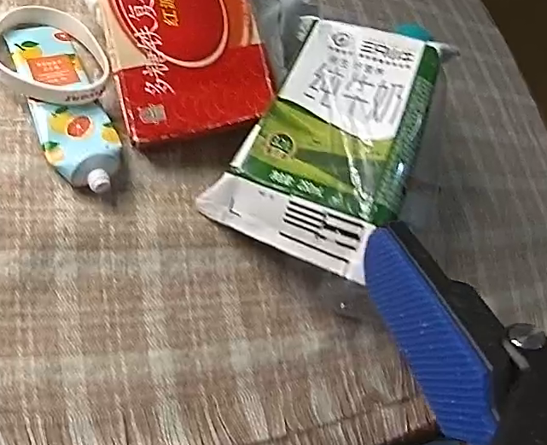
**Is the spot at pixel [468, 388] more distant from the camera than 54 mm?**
Yes.

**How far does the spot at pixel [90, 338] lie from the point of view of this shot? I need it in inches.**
8.6 in, roughly.

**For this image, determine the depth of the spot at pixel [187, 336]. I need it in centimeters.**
The camera is 24.2 cm from the spot at pixel [187, 336].

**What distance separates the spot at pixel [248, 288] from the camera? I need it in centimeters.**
I'd say 26.8 cm.

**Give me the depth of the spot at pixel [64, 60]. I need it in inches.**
That's 10.0 in.

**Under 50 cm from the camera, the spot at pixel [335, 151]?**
Yes.

